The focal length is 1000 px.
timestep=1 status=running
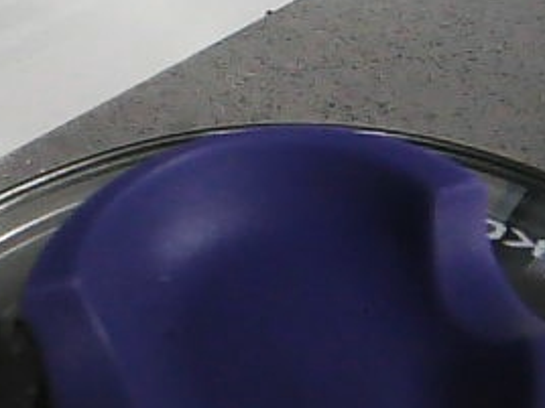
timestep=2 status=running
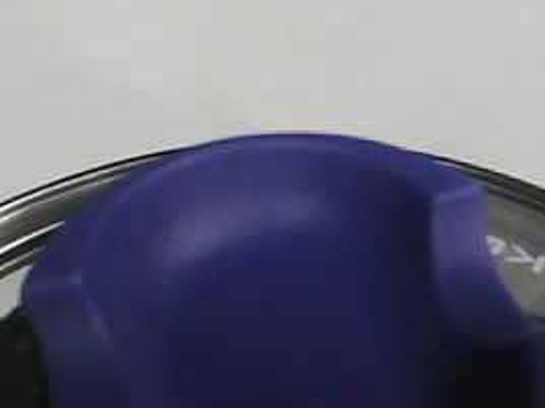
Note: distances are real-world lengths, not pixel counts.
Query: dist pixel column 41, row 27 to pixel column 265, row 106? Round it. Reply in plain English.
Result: ~12cm
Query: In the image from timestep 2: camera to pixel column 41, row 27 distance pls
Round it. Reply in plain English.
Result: I'd estimate 37cm.
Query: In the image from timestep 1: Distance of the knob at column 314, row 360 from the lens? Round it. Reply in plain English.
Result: It's about 10cm away.
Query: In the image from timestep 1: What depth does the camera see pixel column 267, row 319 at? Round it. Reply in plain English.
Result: Somewhere near 10cm.
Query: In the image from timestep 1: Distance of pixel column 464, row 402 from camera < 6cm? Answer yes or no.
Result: no
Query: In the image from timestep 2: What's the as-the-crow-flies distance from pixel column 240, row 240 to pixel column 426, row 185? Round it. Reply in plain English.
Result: About 2cm, straight-line.
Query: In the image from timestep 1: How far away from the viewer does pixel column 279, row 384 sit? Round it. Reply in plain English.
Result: Somewhere near 10cm.
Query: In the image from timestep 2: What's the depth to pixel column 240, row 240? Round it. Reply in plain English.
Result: 12cm, roughly.
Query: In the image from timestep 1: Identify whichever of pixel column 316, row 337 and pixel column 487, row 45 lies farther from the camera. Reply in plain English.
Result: Pixel column 487, row 45, by depth.
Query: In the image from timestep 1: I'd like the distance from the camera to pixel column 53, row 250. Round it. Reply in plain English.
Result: Close to 11cm.
